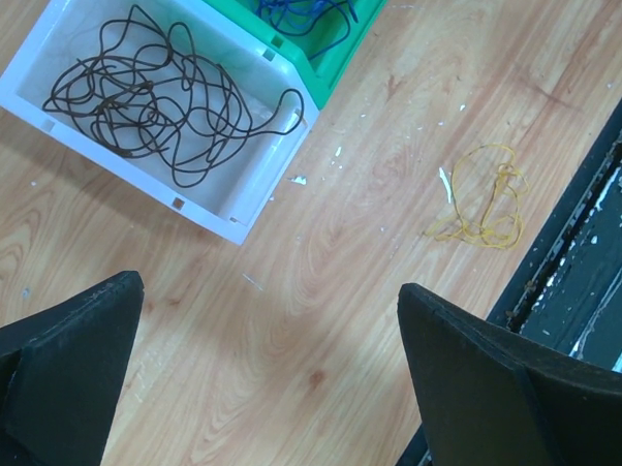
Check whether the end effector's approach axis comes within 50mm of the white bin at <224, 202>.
nope
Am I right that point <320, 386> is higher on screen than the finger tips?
Nope.
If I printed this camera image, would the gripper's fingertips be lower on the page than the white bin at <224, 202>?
Yep.
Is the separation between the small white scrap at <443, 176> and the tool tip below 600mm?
yep
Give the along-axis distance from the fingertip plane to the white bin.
The approach depth from the fingertips to the white bin is about 157mm.
